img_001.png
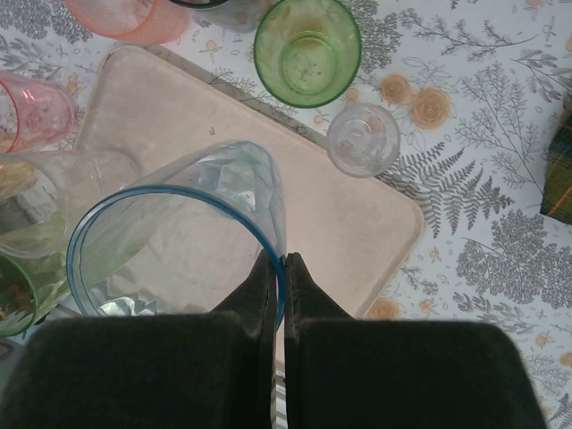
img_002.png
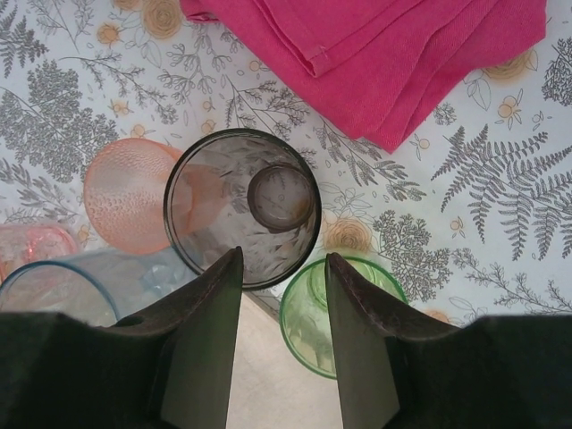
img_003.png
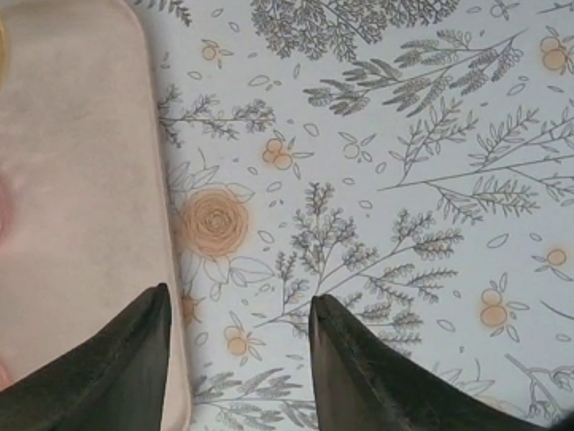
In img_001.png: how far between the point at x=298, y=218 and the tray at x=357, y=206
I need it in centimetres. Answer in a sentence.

It comes to 6.7 centimetres.

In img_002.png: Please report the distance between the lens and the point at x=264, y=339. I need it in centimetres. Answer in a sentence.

That's 32.7 centimetres.

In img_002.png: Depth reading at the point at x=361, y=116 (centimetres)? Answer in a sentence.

I'd estimate 27.2 centimetres.

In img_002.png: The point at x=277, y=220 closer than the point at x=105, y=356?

no

